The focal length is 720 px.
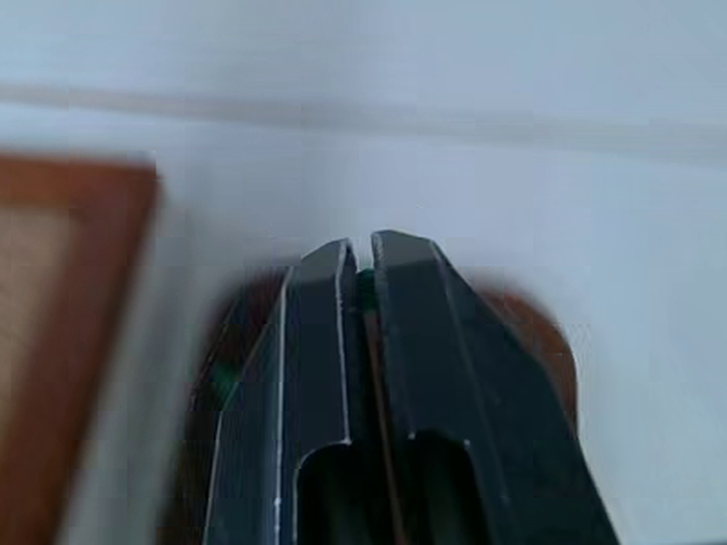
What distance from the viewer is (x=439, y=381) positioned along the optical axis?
0.068 meters

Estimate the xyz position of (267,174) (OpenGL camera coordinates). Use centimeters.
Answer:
(-2.6, 2.7, -19.2)

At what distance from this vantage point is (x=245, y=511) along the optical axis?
0.061 meters

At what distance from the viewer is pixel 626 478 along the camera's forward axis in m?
0.161

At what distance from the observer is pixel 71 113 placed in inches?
7.68

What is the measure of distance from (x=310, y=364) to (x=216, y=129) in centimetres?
14.0

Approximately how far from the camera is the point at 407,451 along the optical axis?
6.4 cm

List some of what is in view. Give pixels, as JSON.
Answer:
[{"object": "pushpin", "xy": [359, 281]}]

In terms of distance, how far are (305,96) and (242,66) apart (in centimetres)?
2.3

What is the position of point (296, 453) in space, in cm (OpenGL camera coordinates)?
(-0.6, -1.6, -6.4)

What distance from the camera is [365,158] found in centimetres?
19.7

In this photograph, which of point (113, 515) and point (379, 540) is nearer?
point (379, 540)

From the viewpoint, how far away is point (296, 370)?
71 mm

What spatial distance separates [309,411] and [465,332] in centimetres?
1.8

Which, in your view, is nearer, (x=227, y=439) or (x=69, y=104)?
(x=227, y=439)

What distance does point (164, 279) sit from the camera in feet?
0.560

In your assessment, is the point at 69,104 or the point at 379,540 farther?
the point at 69,104

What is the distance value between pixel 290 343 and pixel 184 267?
0.107 metres
